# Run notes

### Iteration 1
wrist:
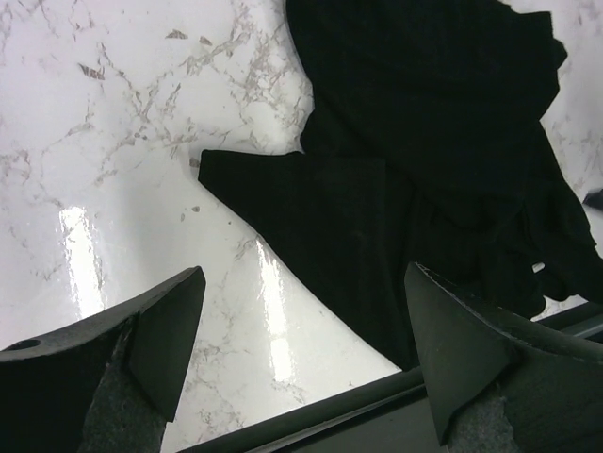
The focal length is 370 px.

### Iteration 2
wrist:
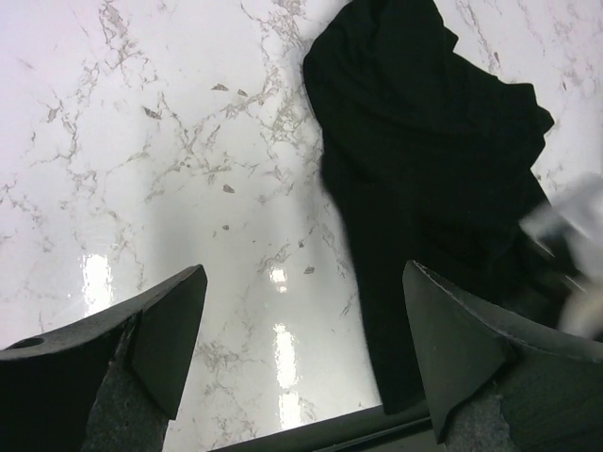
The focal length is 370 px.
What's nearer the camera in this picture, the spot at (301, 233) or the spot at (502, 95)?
the spot at (301, 233)
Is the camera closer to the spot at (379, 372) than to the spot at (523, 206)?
yep
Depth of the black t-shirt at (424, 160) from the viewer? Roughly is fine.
around 385 millimetres
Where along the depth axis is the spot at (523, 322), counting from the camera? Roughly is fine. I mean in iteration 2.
around 87 millimetres
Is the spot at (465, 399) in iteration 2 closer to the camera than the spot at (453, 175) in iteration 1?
yep
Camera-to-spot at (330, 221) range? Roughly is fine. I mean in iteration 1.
around 298 millimetres
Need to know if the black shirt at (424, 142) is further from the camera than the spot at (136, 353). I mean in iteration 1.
yep
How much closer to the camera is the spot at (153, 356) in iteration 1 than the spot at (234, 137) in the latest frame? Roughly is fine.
227 millimetres
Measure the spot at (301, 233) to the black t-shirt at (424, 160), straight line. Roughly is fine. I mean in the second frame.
around 154 millimetres
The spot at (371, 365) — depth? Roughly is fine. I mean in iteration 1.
around 351 millimetres
